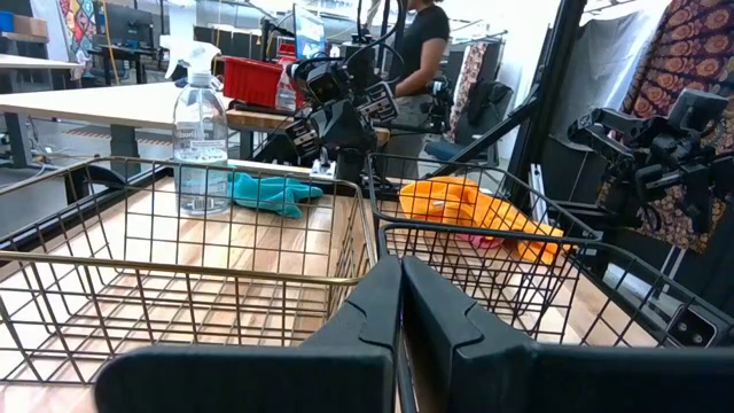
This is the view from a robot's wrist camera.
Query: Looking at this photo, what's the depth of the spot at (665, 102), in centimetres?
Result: approx. 246.0 centimetres
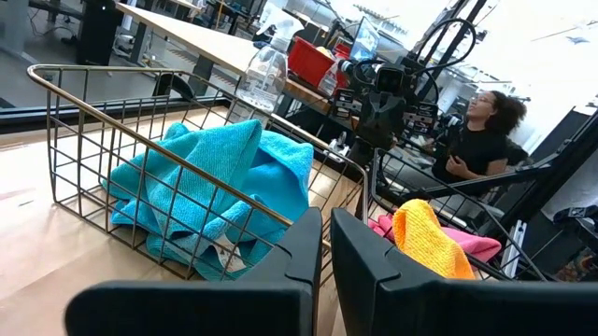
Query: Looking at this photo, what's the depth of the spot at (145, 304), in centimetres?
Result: approx. 3.4 centimetres
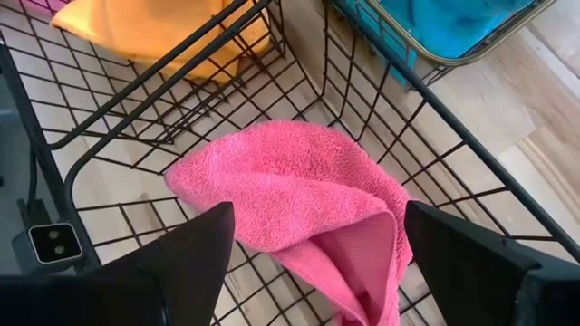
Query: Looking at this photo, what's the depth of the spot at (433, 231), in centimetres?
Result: approx. 8.7 centimetres
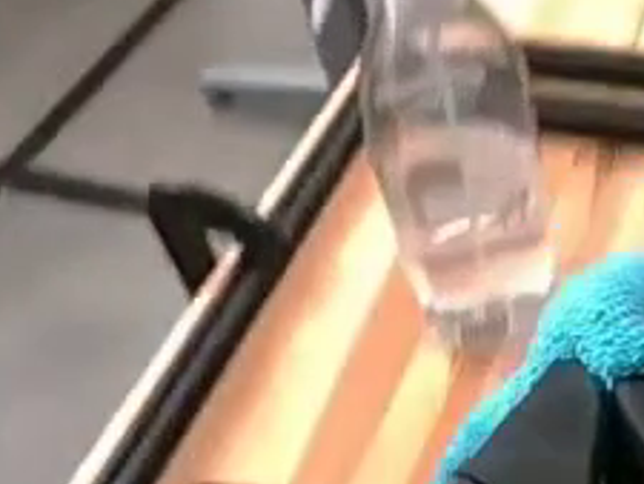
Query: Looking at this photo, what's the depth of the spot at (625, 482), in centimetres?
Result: approx. 8.5 centimetres
